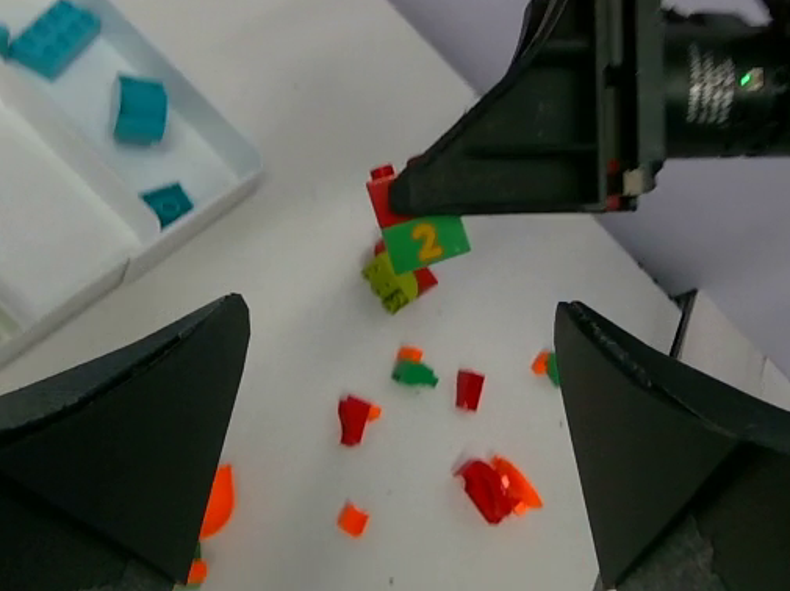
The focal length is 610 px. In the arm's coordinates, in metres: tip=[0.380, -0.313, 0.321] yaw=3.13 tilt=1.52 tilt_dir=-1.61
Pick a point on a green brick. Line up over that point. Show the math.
Green brick: at (423, 241)
Where the gripper would land: (155, 519)
Offset right in the picture ≈ 0.041 m
Offset up in the picture ≈ 0.071 m
Picture right, in the arm's axes = (cos(yaw), sin(yaw)) = (cos(3.13), sin(3.13)) = (-1.000, 0.012)
Picture up, in the arm's axes = (-sin(yaw), cos(yaw)) = (-0.012, -1.000)
Move = offset right × picture right + offset up × picture up = 0.041 × (-1.000, 0.012) + 0.071 × (-0.012, -1.000) = (-0.042, -0.071) m
New position = tip + move = (0.380, -0.313) + (-0.042, -0.071) = (0.338, -0.384) m
Length of the move = √((-0.042)² + (-0.071)²) = 0.082 m
Lined up already (within 0.02 m)? 0.082 ≥ 0.02, so no
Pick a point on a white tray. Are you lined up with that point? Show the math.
White tray: at (38, 218)
Where the gripper would land: (155, 519)
Offset right in the picture ≈ -0.122 m
Offset up in the picture ≈ 0.168 m
Picture right, in the arm's axes = (cos(yaw), sin(yaw)) = (cos(3.13), sin(3.13)) = (-1.000, 0.012)
Picture up, in the arm's axes = (-sin(yaw), cos(yaw)) = (-0.012, -1.000)
Move = offset right × picture right + offset up × picture up = -0.122 × (-1.000, 0.012) + 0.168 × (-0.012, -1.000) = (0.120, -0.169) m
New position = tip + move = (0.380, -0.313) + (0.120, -0.169) = (0.500, -0.482) m
Length of the move = √(0.120² + (-0.169)²) = 0.207 m
Lined up (within 0.02 m)? 0.207 ≥ 0.02, so no
